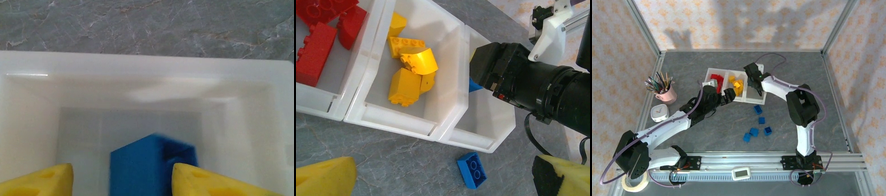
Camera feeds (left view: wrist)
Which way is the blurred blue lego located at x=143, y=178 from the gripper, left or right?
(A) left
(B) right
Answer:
(B)
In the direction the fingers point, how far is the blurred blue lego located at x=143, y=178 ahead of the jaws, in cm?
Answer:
1.3 cm.
